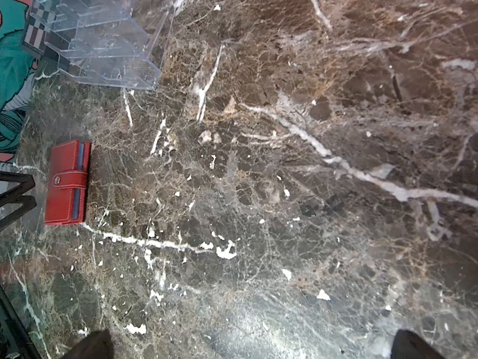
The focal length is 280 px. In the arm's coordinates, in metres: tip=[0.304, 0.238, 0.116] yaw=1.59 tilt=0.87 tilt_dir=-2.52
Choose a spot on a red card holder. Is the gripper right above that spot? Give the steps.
Red card holder: pixel (64, 212)
Where the gripper would land: (340, 302)
Error right in the image ~ -0.351 m
Error up in the image ~ 0.074 m
Image right, in the arm's axes = (cos(yaw), sin(yaw)) = (cos(1.59), sin(1.59)) = (-0.019, 1.000)
Image up, in the arm's axes = (-sin(yaw), cos(yaw)) = (-1.000, -0.019)
Move = error right * image right + error up * image up = -0.351 * (-0.019, 1.000) + 0.074 * (-1.000, -0.019) = (-0.067, -0.352) m
New position = tip + move = (0.304, 0.238) + (-0.067, -0.352) = (0.237, -0.114) m
Length of the move = sqrt((-0.067)**2 + (-0.352)**2) = 0.358 m
Lined up (within 0.02 m)? 0.358 >= 0.02, so no
